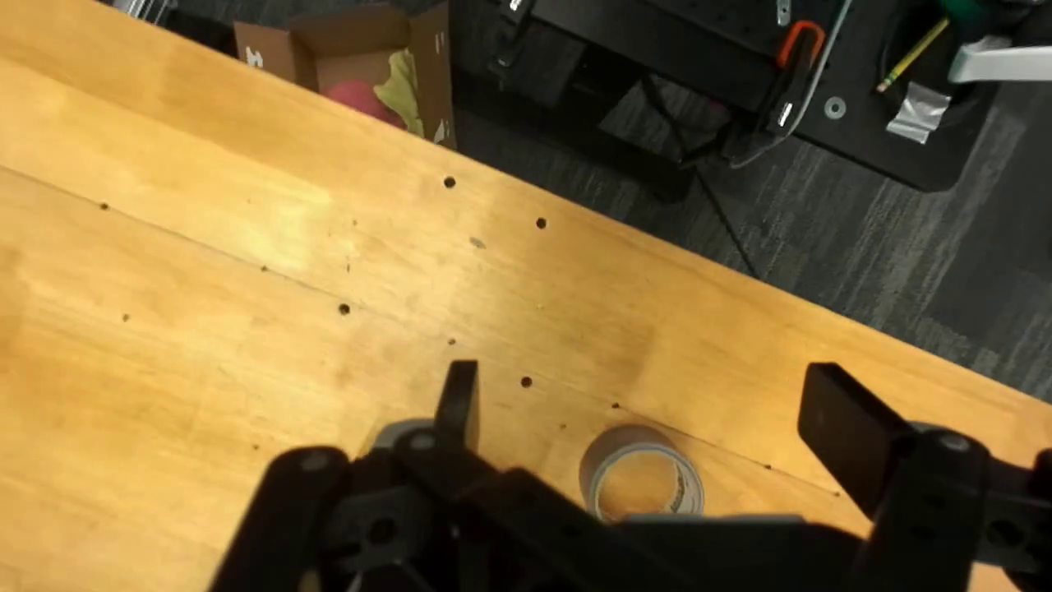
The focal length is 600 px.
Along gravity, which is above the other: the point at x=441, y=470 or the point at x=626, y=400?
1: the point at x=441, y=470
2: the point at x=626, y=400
1
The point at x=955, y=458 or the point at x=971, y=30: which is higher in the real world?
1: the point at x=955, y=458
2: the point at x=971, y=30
1
